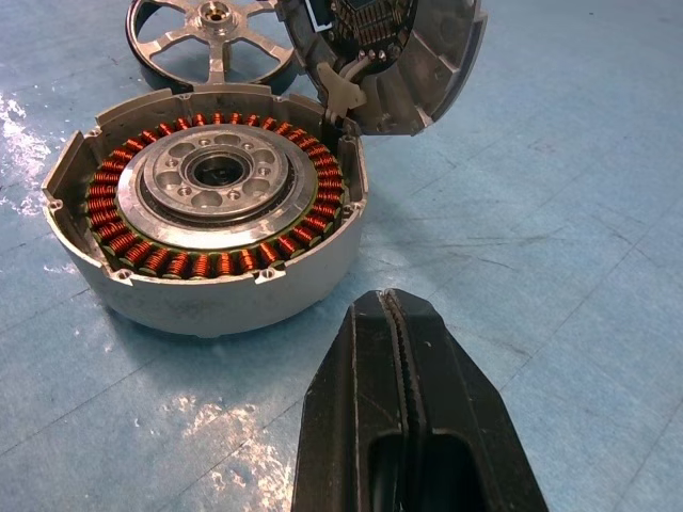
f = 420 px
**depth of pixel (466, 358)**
0.074m

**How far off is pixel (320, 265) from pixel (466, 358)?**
0.050m

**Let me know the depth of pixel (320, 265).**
0.113m

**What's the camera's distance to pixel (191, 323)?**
0.110m

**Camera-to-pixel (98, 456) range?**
0.105m

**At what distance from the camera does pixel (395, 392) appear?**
0.066m

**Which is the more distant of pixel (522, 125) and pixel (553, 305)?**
pixel (522, 125)

